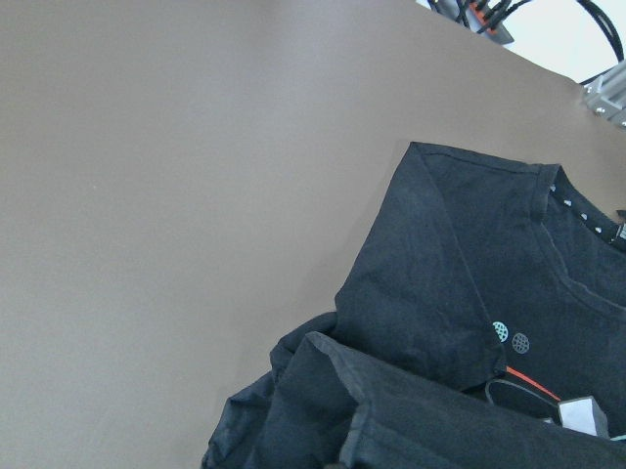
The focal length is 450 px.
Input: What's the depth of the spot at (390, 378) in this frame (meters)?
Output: 0.241 meters
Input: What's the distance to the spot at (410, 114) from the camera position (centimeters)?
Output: 45.1 centimeters
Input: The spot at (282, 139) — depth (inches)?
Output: 16.3 inches
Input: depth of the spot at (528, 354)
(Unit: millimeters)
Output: 382 millimeters
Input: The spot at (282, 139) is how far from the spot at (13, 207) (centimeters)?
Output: 22.1 centimeters
